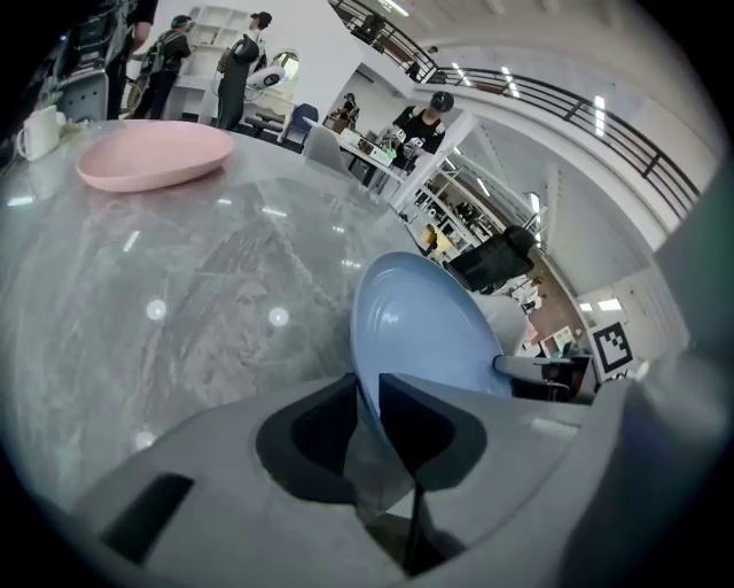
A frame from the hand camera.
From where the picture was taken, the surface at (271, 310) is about 14 cm away.
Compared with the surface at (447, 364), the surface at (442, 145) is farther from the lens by 225 cm.
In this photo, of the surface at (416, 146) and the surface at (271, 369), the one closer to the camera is the surface at (271, 369).
